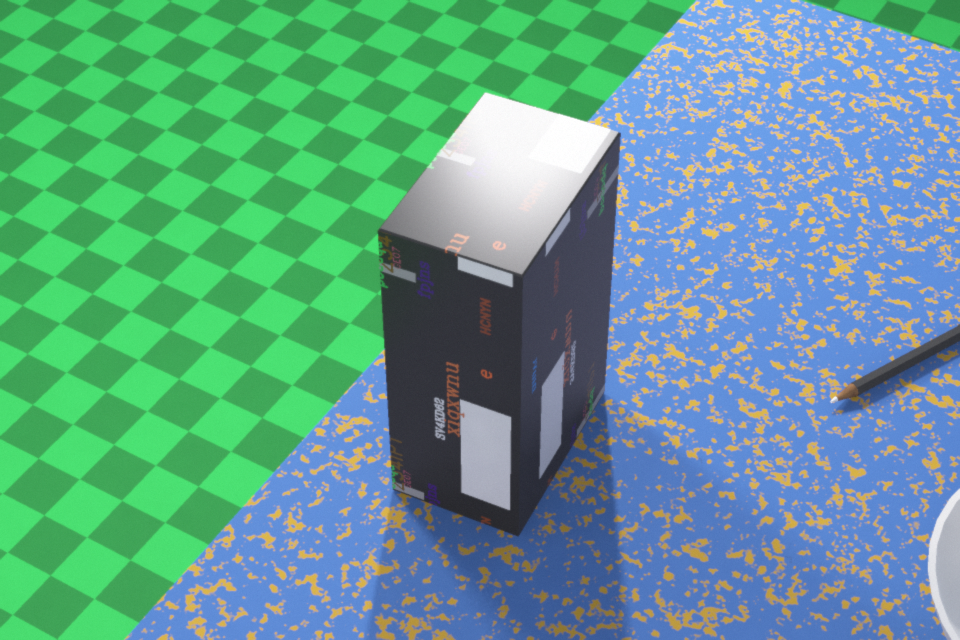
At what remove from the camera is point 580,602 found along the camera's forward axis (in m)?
0.798

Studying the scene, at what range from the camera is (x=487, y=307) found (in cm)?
73.2

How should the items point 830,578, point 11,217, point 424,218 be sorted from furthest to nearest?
1. point 11,217
2. point 830,578
3. point 424,218

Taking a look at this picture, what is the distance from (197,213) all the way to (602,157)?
1198 mm

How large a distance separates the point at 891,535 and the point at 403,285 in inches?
9.87

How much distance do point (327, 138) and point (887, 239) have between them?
111.0cm

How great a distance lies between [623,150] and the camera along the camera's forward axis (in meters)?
1.013

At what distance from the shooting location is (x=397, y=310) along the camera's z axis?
0.758m

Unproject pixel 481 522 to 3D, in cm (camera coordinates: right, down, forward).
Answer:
(0.1, 9.0, 82.8)

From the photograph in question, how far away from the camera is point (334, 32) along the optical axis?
83.93 inches

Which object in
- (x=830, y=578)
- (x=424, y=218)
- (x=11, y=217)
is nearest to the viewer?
(x=424, y=218)

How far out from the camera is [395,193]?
6.337ft

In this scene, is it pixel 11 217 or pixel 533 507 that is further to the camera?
pixel 11 217

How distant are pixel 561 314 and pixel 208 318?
1067 millimetres

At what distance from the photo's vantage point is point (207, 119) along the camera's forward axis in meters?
2.020

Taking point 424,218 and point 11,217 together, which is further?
point 11,217

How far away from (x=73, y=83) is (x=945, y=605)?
4.937 feet

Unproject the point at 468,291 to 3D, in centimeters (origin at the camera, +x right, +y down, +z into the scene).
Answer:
(-0.5, -1.1, 73.1)

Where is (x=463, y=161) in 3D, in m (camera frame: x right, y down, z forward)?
(-0.007, -0.065, 0.760)

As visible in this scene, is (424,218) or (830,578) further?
(830,578)

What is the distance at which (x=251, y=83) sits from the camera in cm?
206.5

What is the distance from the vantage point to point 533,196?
2.442 ft

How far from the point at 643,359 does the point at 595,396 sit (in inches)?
1.66
